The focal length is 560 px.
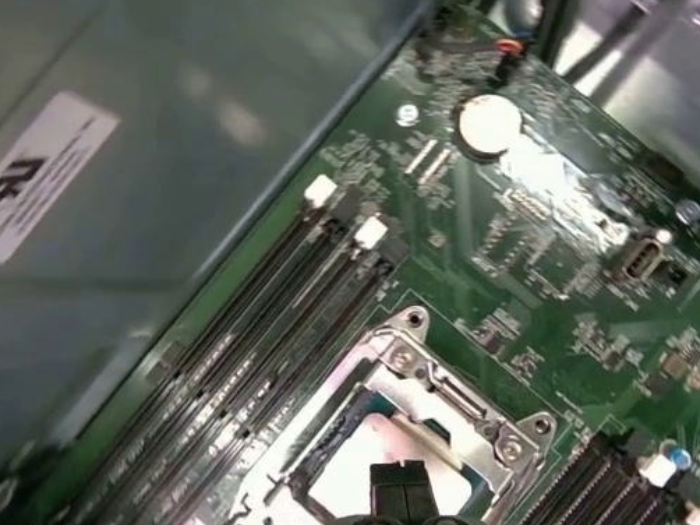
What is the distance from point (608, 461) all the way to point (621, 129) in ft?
0.364

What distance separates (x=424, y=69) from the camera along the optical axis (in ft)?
0.624

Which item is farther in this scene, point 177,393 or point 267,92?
point 177,393

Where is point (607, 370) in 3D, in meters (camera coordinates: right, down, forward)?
(0.087, 0.037, 0.183)

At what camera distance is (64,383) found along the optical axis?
0.521 feet

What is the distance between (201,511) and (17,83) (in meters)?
0.162

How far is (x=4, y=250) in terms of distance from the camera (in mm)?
89

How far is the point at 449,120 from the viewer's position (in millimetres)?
189

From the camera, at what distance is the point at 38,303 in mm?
110

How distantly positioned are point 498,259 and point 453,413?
5.4 centimetres

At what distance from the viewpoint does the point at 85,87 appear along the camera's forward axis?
0.255ft

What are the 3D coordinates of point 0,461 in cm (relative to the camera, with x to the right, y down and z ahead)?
(-10.1, 5.7, 16.1)

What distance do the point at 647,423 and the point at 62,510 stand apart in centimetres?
20.0

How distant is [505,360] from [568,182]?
6.4cm

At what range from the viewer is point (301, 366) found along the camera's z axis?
0.614 feet

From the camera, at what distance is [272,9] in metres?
0.106

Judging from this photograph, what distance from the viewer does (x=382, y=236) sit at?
0.582ft

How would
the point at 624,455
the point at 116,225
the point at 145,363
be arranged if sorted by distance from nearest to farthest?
the point at 116,225 < the point at 624,455 < the point at 145,363

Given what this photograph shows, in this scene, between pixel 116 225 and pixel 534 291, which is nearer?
pixel 116 225

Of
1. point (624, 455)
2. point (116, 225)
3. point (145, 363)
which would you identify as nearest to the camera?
point (116, 225)

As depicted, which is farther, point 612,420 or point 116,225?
point 612,420

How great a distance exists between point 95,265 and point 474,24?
0.146 metres

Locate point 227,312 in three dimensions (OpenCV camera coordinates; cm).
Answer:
(-4.1, 1.7, 18.8)
